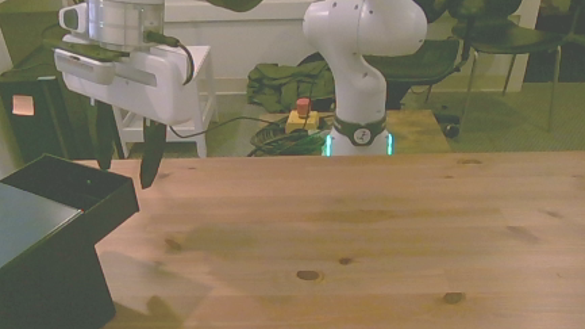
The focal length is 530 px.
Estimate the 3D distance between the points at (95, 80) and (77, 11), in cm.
8.1
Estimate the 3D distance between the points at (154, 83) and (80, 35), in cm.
11.5
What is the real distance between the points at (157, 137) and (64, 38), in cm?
16.7
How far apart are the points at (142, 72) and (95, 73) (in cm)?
7.9
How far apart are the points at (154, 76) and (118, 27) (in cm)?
6.3
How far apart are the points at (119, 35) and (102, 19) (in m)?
0.024
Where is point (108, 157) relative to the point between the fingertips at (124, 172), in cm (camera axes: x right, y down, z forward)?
-2.8, -2.1, 2.2
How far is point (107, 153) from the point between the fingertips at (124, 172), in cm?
4.2
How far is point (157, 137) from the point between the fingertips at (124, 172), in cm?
8.9
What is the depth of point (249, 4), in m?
0.610
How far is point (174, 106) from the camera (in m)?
0.586
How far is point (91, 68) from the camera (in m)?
0.643
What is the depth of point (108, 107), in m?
0.685
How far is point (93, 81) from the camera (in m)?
0.647
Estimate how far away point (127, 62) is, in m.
0.610
